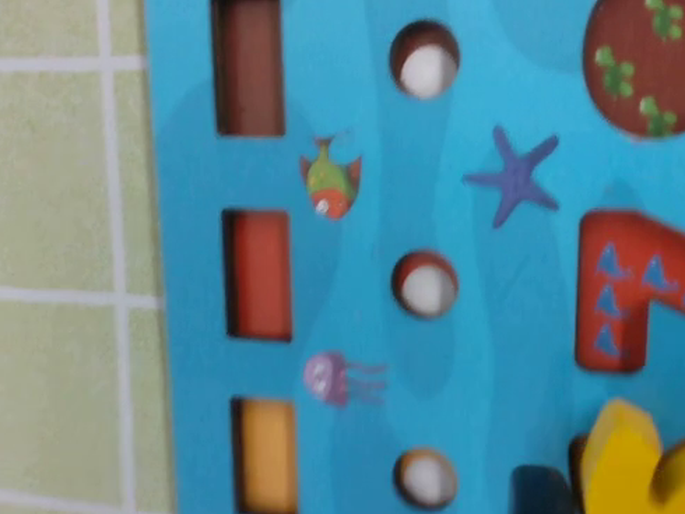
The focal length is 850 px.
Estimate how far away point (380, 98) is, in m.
0.14
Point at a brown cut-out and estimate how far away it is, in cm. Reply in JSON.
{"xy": [248, 64], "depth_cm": 15.3}
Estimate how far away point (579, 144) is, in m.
0.14
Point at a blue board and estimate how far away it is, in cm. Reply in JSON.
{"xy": [488, 387], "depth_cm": 14.7}
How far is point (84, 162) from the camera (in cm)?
17.2
